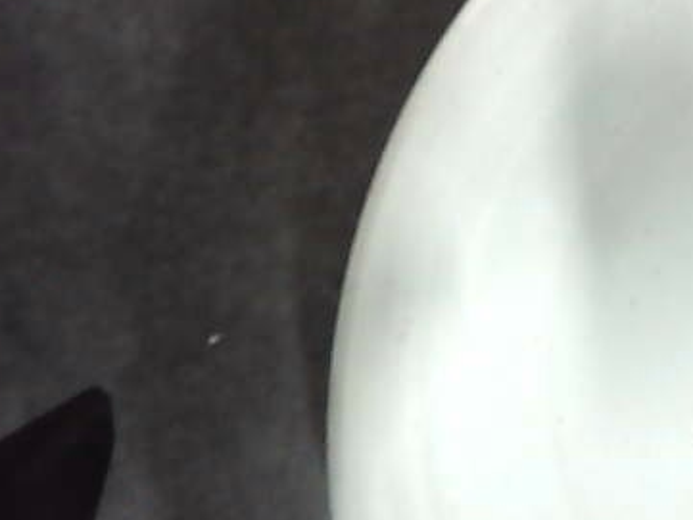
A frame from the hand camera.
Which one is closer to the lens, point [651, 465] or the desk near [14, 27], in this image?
the desk near [14, 27]

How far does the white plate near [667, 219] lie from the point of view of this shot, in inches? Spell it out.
six inches

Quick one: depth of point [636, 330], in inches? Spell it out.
six inches

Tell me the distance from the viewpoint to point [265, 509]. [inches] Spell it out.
six inches

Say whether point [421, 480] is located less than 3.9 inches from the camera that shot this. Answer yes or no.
no

